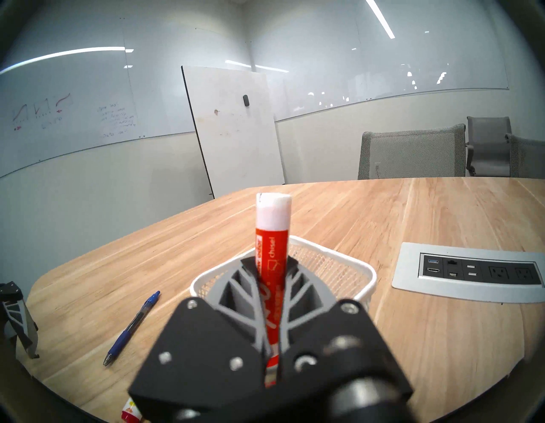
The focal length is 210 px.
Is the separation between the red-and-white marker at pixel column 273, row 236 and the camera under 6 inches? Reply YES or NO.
YES
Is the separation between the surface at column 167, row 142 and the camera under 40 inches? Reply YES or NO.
NO
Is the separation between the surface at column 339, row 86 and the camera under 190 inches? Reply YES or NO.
YES
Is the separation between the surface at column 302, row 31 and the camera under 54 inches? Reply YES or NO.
NO
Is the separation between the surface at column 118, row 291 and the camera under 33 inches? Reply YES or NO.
YES
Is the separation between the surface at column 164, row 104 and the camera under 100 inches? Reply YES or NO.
YES
